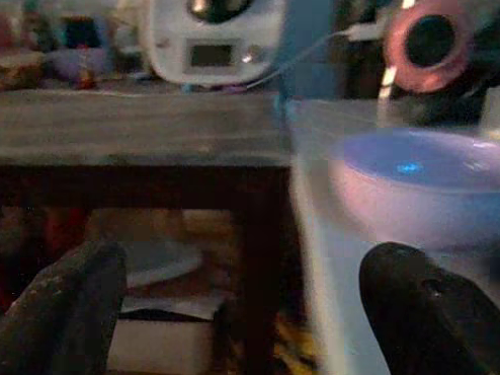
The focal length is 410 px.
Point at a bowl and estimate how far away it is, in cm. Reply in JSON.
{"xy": [429, 190], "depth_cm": 24.8}
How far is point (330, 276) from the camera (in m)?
0.284
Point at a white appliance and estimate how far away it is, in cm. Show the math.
Location: (201, 41)
Edges: (144, 41), (280, 41)
Apparent size = 280 − 144 = 136 px
Real size ≈ 26.9 cm
Distance = focal length × real size ÷ apparent size = 410 × 26.9 ÷ 136 = 81.1 cm
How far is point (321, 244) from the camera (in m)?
0.318
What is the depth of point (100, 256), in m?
0.087
